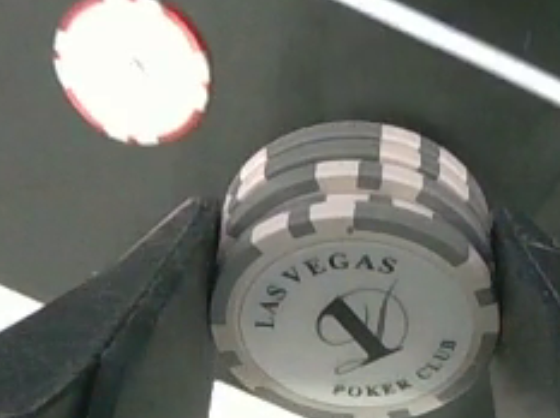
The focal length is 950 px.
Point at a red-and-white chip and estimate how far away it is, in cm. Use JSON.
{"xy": [130, 61], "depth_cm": 24.2}
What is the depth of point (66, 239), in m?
0.271
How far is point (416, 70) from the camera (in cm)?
23.7
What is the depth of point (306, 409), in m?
0.138
